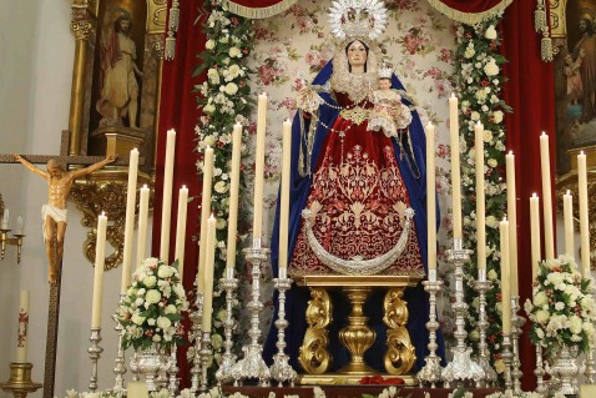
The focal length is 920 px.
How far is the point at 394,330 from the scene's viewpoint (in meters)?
6.39

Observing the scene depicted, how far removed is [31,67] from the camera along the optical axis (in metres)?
7.87

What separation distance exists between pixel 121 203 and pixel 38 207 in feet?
2.26

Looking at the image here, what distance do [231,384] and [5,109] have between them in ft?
9.75

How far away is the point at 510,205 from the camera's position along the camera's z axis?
5.29m

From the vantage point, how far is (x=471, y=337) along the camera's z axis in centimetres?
675

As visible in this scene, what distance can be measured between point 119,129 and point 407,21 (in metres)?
2.62

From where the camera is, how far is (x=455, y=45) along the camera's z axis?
307 inches

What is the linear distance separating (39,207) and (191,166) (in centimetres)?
136

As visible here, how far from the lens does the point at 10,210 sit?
7.42m

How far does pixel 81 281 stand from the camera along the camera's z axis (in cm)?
768

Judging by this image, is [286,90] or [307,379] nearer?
[307,379]

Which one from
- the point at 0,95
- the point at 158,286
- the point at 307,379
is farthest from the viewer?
the point at 0,95

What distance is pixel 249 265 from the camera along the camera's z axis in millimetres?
7448

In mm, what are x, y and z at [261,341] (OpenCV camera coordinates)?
(-272, 1078, 7161)

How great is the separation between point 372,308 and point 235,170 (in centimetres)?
197

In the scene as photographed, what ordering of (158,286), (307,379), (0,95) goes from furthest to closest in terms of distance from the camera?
(0,95), (307,379), (158,286)

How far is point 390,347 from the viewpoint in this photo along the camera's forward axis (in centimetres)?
636

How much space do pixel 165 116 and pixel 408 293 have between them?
2.33 m

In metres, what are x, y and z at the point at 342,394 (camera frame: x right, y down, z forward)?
(0.26, 1.13, 5.42)

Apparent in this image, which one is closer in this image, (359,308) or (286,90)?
(359,308)

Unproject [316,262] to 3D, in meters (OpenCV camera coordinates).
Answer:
(0.13, 0.43, 6.38)

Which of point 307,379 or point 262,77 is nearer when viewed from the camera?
point 307,379
